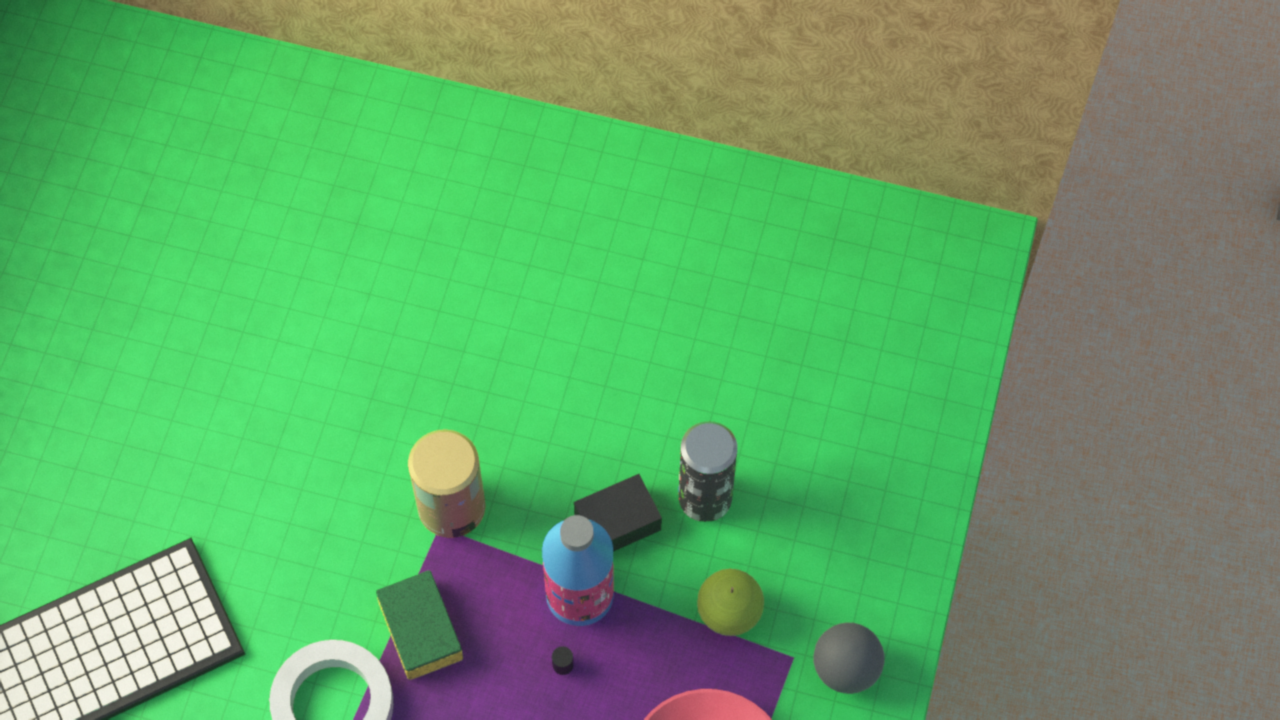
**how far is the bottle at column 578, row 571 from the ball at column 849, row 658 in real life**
About 0.3 meters.

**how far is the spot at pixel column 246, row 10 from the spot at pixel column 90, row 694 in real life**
About 0.7 meters.

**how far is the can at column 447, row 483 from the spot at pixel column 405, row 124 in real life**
About 0.5 meters.

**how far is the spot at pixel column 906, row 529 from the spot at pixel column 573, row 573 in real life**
About 0.4 meters.

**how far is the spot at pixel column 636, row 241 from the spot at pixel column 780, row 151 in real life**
About 0.2 meters.

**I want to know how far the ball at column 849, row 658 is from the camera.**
The camera is 2.3 meters from the ball at column 849, row 658.

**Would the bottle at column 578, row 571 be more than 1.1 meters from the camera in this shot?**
yes

